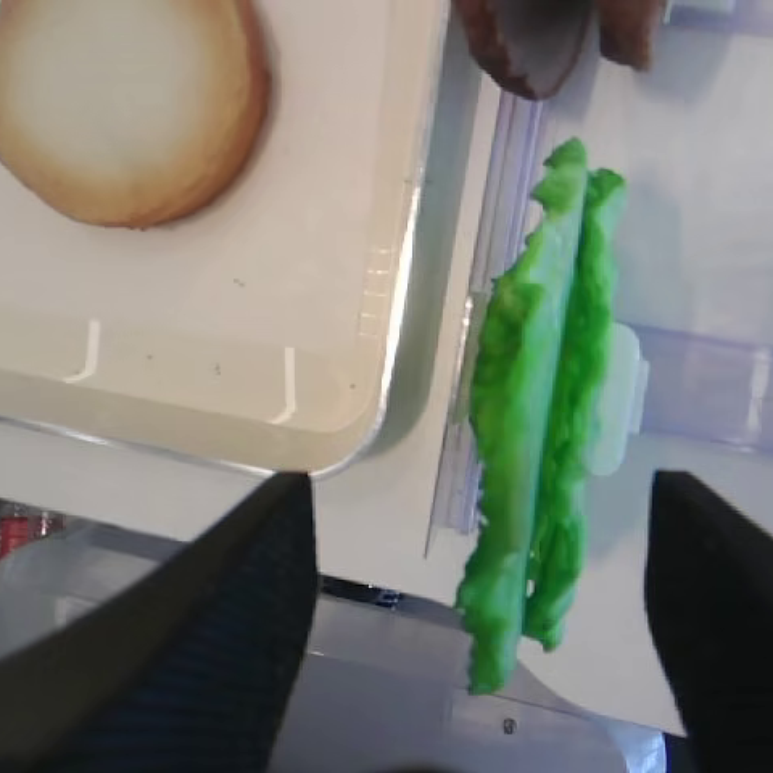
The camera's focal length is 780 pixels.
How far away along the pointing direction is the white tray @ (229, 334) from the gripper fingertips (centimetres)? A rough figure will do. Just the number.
15
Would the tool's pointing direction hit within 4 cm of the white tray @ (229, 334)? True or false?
false
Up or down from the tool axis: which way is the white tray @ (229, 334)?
down
